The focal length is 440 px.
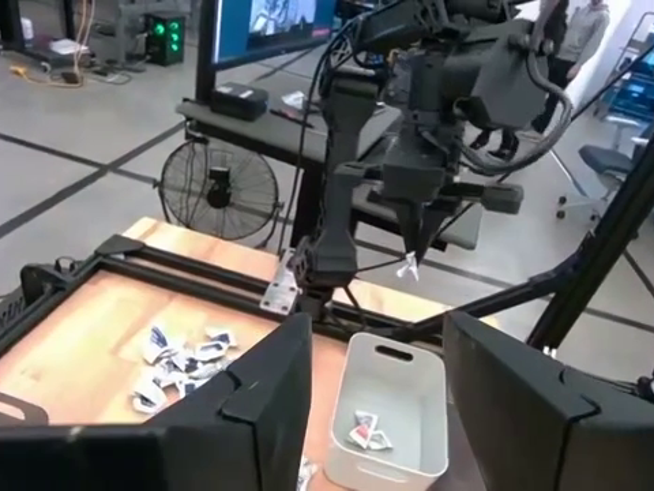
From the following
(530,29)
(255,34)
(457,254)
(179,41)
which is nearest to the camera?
(530,29)

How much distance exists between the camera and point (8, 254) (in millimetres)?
1974

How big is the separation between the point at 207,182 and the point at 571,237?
8.835 ft

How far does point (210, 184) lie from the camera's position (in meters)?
2.087

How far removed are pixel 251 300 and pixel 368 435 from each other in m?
0.292

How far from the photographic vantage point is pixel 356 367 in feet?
2.180

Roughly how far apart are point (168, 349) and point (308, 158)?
543 millimetres

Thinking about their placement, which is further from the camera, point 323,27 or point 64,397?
point 323,27

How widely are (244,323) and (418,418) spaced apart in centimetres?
30.5

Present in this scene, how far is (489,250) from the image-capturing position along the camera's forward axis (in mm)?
2872

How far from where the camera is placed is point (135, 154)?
2.998m

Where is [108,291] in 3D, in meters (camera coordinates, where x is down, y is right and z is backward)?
(0.074, -0.351, -0.710)

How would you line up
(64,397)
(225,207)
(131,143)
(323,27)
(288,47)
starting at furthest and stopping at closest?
(131,143) → (225,207) → (323,27) → (288,47) → (64,397)

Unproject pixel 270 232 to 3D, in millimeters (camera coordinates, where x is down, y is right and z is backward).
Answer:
(-69, -305, -2400)

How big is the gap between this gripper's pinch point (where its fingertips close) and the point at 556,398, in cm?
5.2

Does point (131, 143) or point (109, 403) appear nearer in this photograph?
point (109, 403)

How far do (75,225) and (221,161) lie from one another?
2.829 ft

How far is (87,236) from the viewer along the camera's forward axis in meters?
2.185

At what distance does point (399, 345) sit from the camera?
0.655 meters

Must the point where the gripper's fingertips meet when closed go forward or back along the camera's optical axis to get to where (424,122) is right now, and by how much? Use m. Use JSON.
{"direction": "forward", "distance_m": 0.298}

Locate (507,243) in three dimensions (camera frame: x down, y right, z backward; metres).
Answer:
(-0.013, 1.244, -3.011)

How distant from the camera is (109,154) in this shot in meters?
2.918

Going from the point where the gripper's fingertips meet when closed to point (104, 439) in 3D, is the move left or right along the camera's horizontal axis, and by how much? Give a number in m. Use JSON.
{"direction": "left", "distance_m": 0.030}

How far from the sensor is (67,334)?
624 millimetres

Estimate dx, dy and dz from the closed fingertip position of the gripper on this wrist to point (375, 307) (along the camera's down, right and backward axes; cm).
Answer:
(9.3, 7.6, -69.2)

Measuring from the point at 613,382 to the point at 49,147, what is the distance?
10.442 ft
